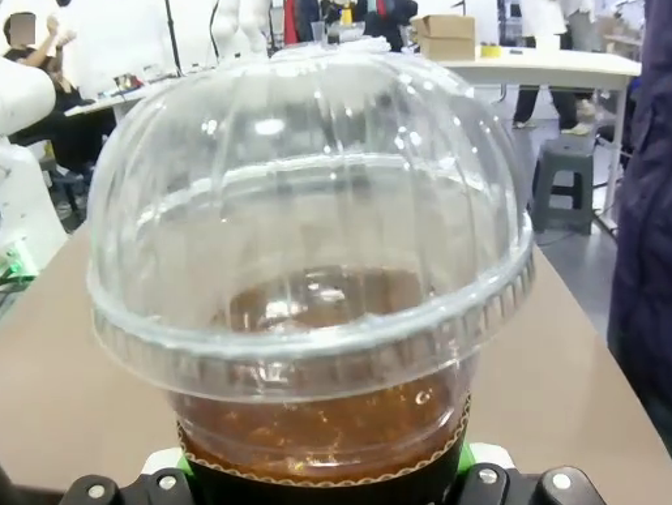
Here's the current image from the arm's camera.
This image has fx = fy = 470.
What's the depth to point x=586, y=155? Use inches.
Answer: approximately 80.9 in
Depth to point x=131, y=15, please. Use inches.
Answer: approximately 90.8 in
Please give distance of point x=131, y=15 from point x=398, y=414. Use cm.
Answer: approximately 287.9 cm
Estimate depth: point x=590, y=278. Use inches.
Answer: approximately 72.2 in
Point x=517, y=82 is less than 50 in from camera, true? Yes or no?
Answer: no
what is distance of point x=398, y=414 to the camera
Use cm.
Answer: approximately 8.7 cm
